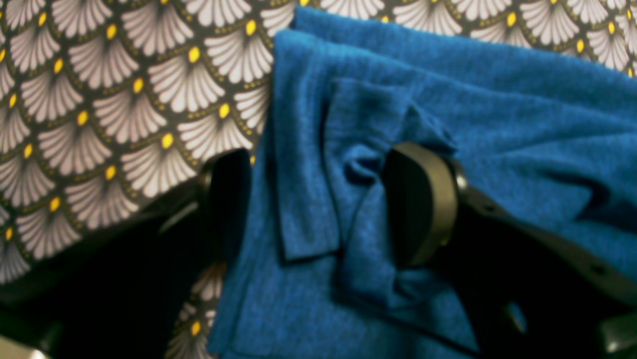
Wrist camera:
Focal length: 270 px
[request] How far back from the lens is the T-shirt @ (308, 199)? (in inches)
[reply] 3.8
[request] From the camera, how far is the surface at (57, 208)? (in inches)
[reply] 4.7
[request] How far does the surface at (368, 179) sit from the T-shirt @ (308, 199)? (in inches)
[reply] 0.9
[request] Find the depth of the surface at (190, 91). (in inches)
[reply] 4.8
